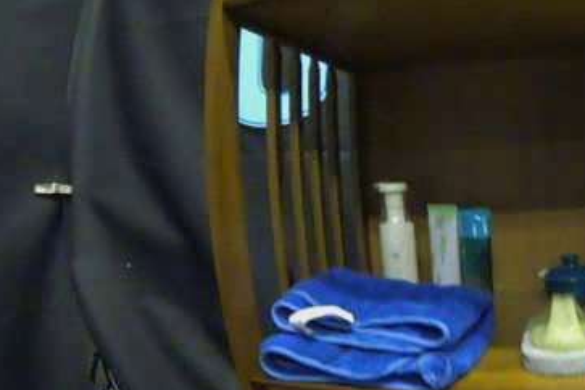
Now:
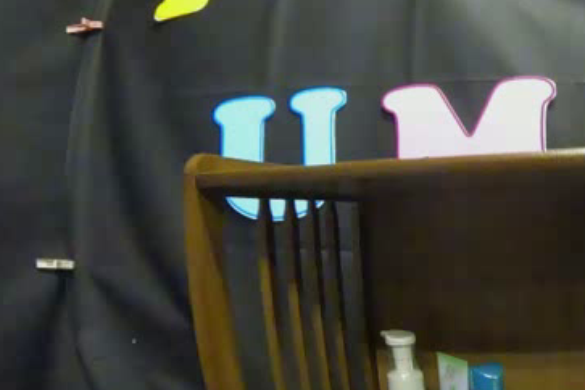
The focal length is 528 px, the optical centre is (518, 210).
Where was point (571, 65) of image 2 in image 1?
out of view
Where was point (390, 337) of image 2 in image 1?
[383, 186]
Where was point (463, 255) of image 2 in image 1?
[452, 122]
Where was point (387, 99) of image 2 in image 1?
hidden
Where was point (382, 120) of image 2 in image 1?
hidden
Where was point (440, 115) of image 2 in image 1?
hidden
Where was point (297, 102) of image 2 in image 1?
hidden
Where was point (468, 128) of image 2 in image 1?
hidden
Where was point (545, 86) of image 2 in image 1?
out of view
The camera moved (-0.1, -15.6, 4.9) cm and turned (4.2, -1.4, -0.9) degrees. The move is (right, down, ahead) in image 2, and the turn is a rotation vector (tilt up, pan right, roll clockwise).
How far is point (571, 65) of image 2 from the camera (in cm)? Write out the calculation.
Same point in image 1: out of view, so can't triangulate
Estimated depth ≈ 98.7 cm
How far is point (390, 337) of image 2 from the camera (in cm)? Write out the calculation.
Same point in image 1: (383, 186)
Lens distortion: too large to triangulate
Estimated depth ≈ 56.9 cm
